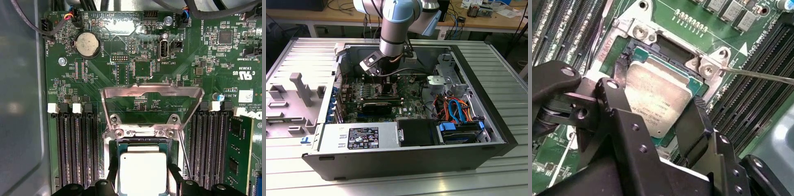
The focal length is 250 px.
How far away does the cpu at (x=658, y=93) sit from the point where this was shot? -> approx. 145mm
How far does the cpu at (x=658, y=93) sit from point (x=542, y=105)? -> approx. 68mm
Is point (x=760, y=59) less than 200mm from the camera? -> yes
